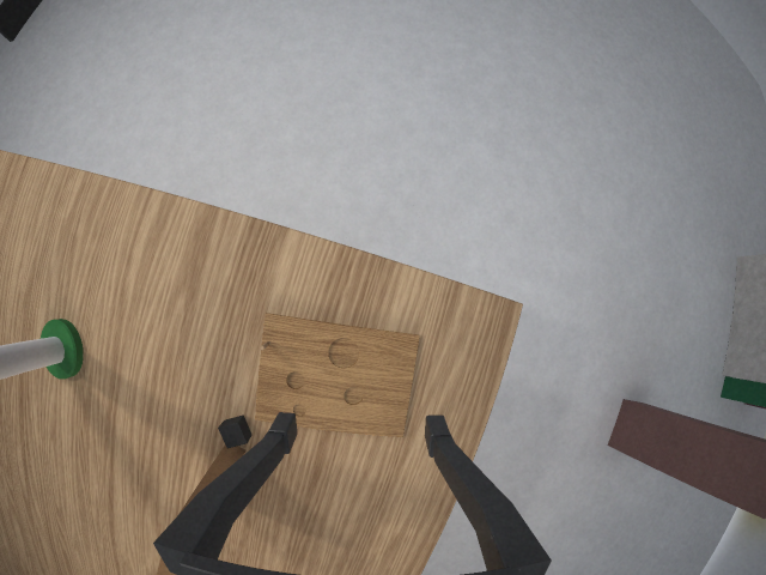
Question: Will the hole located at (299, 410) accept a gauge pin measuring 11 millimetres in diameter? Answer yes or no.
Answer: Yes.

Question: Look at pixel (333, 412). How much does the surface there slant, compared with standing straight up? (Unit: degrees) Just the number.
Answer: 90

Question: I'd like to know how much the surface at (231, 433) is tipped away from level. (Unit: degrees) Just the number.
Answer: 0

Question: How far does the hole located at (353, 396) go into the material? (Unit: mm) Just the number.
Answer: 5

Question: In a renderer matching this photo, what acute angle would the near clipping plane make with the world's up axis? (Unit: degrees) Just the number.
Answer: 81

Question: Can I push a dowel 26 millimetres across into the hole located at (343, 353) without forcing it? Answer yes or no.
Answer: Yes.

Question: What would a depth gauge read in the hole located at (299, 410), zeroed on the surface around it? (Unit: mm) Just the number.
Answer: 3

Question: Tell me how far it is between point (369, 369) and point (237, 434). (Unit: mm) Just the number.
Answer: 185

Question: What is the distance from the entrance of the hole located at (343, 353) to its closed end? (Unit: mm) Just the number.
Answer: 4

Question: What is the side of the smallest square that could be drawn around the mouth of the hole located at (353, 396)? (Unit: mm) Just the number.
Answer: 24

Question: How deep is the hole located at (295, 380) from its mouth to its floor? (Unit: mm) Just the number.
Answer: 6

